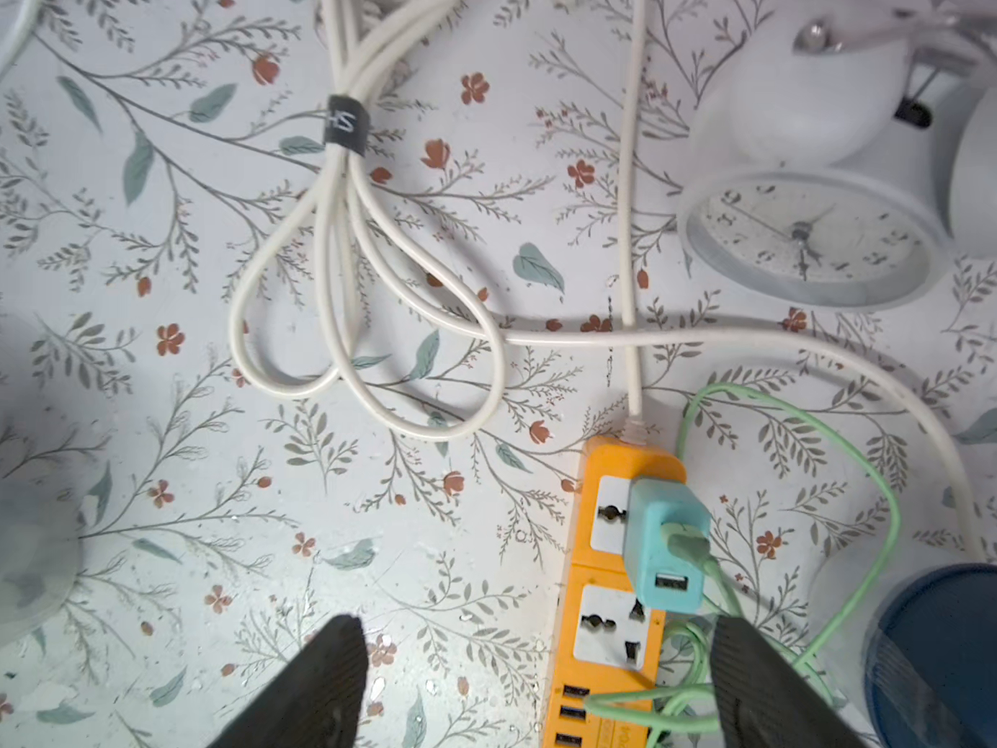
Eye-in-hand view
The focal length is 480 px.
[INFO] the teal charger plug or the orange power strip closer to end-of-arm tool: The teal charger plug.
